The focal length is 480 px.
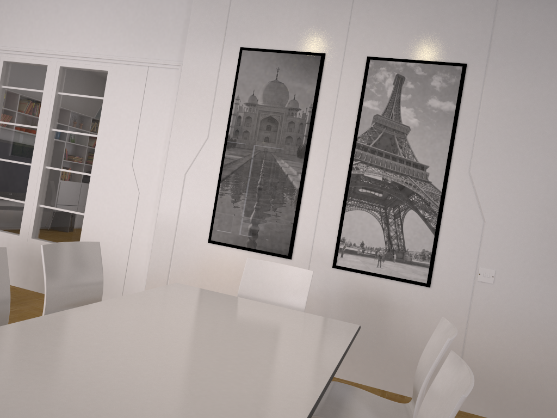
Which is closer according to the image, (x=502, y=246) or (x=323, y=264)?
(x=502, y=246)

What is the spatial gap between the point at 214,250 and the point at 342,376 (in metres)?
1.53

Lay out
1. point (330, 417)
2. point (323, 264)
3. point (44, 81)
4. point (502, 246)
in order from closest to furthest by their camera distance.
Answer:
point (330, 417) → point (502, 246) → point (323, 264) → point (44, 81)

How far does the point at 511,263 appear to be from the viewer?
3.63 metres

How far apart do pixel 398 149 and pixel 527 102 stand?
100 cm

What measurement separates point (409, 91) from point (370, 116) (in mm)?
361

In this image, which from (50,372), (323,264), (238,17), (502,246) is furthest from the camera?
(238,17)

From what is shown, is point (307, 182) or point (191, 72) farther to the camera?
point (191, 72)

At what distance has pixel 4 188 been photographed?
17.3ft

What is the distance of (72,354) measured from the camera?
1.66 metres

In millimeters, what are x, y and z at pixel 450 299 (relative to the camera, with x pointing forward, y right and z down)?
(3745, 1333, 782)

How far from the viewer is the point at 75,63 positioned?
5029 mm

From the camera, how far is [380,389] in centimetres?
386

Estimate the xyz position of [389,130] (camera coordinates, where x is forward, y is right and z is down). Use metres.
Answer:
(3.92, 0.90, -0.55)

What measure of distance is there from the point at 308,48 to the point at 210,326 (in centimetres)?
274

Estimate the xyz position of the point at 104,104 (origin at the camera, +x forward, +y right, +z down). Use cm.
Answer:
(491, -177, -96)

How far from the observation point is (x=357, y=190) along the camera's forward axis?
3966mm

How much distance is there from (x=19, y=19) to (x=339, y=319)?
4.63 m

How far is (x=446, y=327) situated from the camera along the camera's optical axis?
2.27 metres

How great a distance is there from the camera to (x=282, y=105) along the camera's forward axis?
13.7ft

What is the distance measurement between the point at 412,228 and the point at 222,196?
1651 mm

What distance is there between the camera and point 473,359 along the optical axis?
368cm

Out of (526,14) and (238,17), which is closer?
(526,14)
